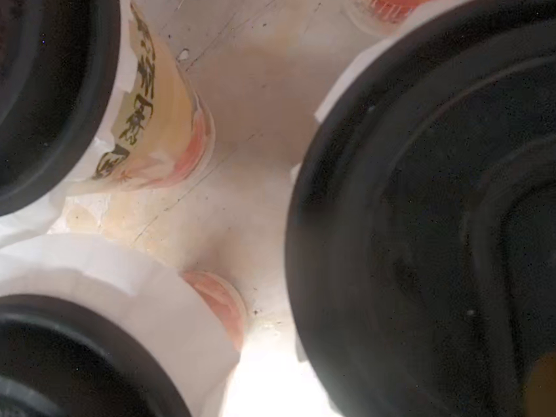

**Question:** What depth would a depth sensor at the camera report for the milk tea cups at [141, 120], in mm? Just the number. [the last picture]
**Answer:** 146

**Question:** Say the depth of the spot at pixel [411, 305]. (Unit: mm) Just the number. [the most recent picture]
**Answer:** 86

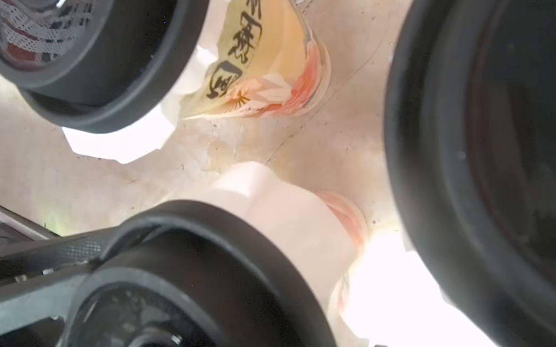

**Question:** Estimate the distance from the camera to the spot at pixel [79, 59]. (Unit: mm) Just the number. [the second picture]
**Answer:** 82

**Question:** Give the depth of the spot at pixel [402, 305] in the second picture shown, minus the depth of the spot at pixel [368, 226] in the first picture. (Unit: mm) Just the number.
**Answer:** 148

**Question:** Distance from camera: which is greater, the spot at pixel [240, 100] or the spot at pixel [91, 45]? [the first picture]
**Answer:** spot at pixel [240, 100]

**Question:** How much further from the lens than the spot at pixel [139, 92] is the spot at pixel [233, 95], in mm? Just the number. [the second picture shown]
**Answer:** 46

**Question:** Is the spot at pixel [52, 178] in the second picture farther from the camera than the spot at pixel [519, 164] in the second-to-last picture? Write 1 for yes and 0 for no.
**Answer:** 1

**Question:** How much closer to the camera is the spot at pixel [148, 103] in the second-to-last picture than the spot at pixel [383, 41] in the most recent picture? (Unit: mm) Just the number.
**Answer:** 79

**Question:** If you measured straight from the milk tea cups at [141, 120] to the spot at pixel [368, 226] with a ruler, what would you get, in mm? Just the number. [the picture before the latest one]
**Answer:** 91

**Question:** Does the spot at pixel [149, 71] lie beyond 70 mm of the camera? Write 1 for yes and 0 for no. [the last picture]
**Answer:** 1

